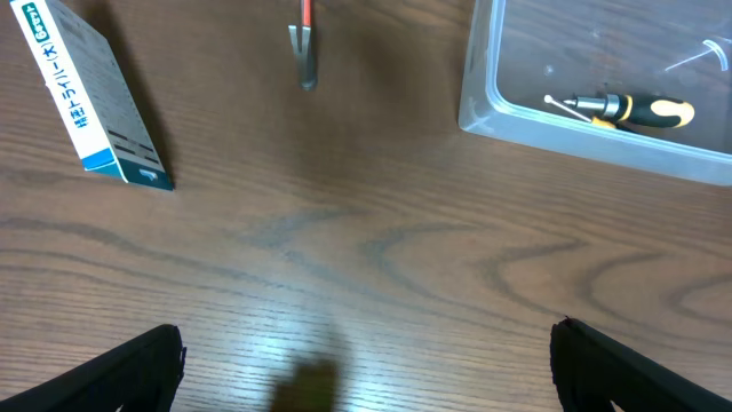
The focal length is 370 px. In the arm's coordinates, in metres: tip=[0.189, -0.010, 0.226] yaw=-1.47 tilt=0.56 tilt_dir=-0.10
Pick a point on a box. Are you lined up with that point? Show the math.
Box: at (72, 52)
Going straight down, the gripper lands at: (333, 268)
Error right in the picture: about -0.186 m
Error up in the picture: about 0.152 m
Picture right, in the arm's axes = (cos(yaw), sin(yaw)) = (cos(-1.47), sin(-1.47)) = (0.101, -0.995)
Picture up, in the arm's axes = (-sin(yaw), cos(yaw)) = (0.995, 0.101)
Move = error right * picture right + error up * picture up = -0.186 * (0.101, -0.995) + 0.152 * (0.995, 0.101) = (0.132, 0.200) m
Goal = tip + move = (0.189, -0.010) + (0.132, 0.200) = (0.321, 0.190) m
Distance to move = sqrt(0.132^2 + 0.200^2) = 0.240 m
Lined up (within 0.02 m)? 0.240 >= 0.02, so no
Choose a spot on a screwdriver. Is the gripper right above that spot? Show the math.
Screwdriver: at (644, 110)
Going straight down, the gripper lands at: (333, 268)
Error right in the picture: about 0.293 m
Error up in the picture: about 0.149 m
Picture right, in the arm's axes = (cos(yaw), sin(yaw)) = (cos(-1.47), sin(-1.47)) = (0.101, -0.995)
Picture up, in the arm's axes = (-sin(yaw), cos(yaw)) = (0.995, 0.101)
Move = error right * picture right + error up * picture up = 0.293 * (0.101, -0.995) + 0.149 * (0.995, 0.101) = (0.178, -0.276) m
Goal = tip + move = (0.189, -0.010) + (0.178, -0.276) = (0.367, -0.286) m
Distance to move = sqrt(0.178^2 + (-0.276)^2) = 0.328 m
Lined up (within 0.02 m)? 0.328 >= 0.02, so no
